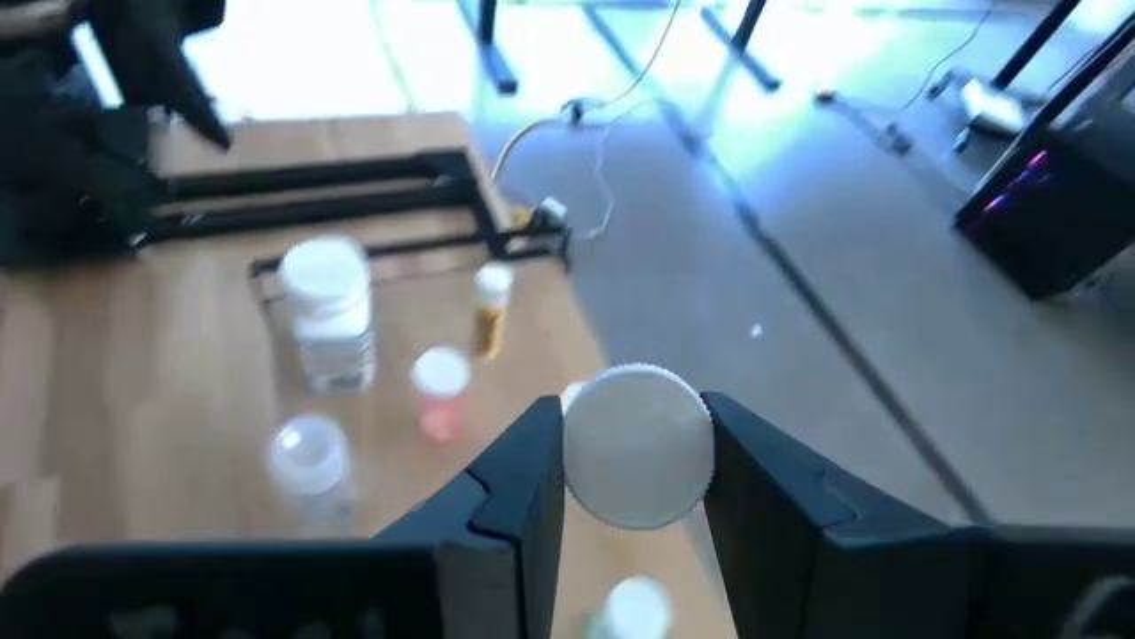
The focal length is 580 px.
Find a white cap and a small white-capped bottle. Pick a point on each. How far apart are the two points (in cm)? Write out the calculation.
White cap: at (438, 373), depth ≈ 28.1 cm
Small white-capped bottle: at (325, 268), depth ≈ 27.5 cm
Gap in the image plane ≈ 7.4 cm
Depth gap = 28.1 - 27.5 = 0.6 cm
Total distance = √(gap in the image plane² + depth gap²) = √(7.4² + 0.6²) = 7.4 cm
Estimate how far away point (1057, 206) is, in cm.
209.3
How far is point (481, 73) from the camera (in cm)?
226.3
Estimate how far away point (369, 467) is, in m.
0.303
